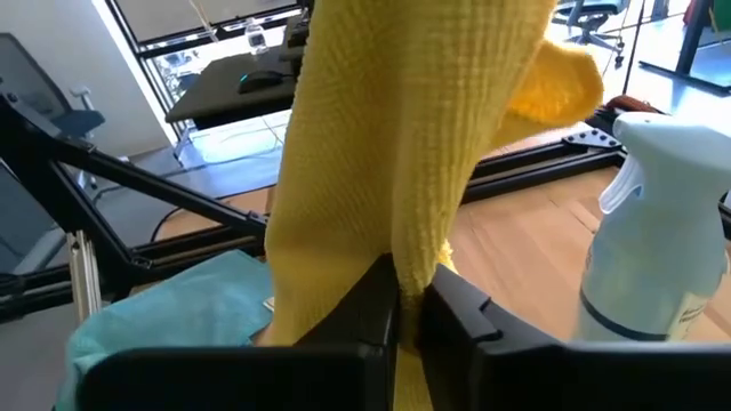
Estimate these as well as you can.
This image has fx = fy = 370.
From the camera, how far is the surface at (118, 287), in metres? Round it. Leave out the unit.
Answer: 0.50
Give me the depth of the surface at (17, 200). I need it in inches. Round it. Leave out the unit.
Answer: 90
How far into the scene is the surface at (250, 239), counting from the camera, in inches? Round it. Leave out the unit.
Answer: 21
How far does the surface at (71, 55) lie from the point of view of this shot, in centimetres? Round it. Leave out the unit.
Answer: 267
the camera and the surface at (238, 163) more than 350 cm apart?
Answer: no
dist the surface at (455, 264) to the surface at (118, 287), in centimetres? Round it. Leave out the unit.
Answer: 45
